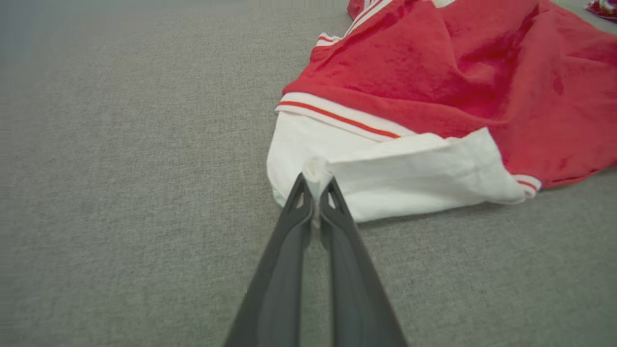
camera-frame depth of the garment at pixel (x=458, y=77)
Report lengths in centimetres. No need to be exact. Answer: 15 cm.
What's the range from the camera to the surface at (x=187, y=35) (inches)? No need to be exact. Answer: 9 in, roughly.
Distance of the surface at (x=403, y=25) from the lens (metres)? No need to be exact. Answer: Maybe 0.17 m.
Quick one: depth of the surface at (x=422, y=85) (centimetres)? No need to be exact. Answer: I'd say 15 cm.
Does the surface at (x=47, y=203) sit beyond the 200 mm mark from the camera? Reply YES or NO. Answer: NO
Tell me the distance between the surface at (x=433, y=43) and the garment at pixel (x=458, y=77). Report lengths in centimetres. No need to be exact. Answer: They're about 3 cm apart.
